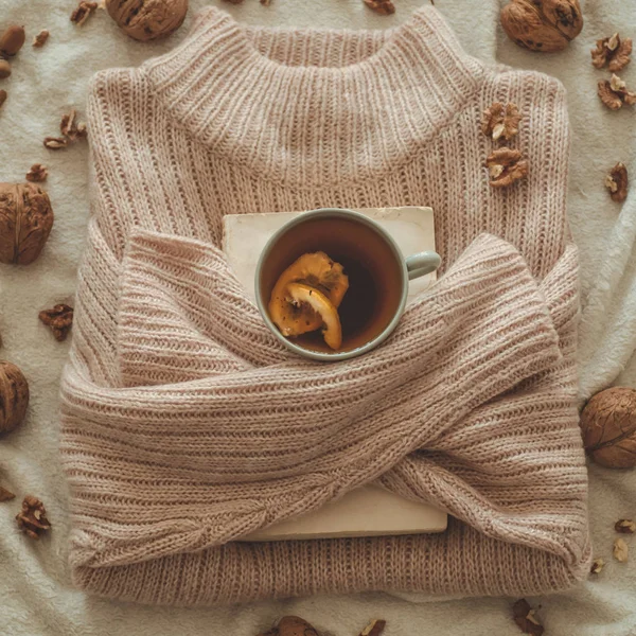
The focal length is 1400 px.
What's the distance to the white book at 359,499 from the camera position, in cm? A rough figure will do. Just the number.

74

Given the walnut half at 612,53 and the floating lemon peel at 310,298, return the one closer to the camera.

floating lemon peel

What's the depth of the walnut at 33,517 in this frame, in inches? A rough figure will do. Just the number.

31

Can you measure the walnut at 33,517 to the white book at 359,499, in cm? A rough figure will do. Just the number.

19

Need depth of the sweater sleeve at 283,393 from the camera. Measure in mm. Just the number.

711

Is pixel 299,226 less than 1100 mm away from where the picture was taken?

Yes

